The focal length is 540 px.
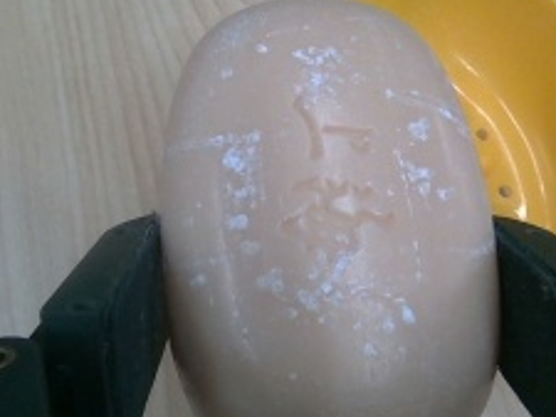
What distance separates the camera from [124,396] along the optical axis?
0.070 meters

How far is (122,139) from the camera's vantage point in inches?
7.80

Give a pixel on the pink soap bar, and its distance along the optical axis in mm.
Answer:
[332,233], 75 mm

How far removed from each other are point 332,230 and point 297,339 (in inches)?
0.62

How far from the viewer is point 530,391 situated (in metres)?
0.079

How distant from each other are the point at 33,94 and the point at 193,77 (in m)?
0.140

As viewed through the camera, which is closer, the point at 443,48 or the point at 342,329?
the point at 342,329

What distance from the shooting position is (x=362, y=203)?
3.01 inches

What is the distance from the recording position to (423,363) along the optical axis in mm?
74

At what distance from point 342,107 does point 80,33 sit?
0.555 feet

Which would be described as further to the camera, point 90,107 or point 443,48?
point 90,107

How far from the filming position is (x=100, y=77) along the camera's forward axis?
207mm

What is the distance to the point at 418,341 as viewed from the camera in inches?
2.92

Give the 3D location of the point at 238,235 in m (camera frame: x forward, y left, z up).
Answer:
(0.077, 0.006, -0.004)

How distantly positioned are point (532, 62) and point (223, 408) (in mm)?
139

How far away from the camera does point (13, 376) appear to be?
0.200 feet

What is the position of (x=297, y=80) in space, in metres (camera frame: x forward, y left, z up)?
(0.082, -0.003, 0.019)

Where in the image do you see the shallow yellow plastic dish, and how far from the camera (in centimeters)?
(549, 104), 15.9 centimeters

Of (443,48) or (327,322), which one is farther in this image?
(443,48)
